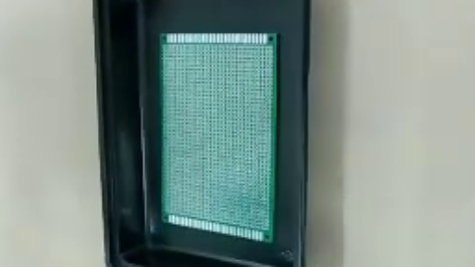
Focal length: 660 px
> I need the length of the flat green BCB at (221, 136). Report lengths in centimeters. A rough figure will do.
Approx. 12 centimeters
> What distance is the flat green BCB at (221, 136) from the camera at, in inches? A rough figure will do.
Approx. 15 inches
